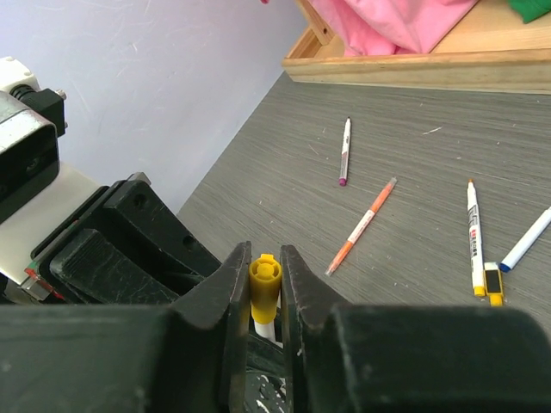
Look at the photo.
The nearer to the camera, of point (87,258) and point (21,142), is point (21,142).
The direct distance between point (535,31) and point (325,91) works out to 314 millimeters.
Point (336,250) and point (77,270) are 354 millimeters apart.
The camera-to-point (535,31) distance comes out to 418 millimeters.
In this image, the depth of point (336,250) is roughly 449 millimeters.
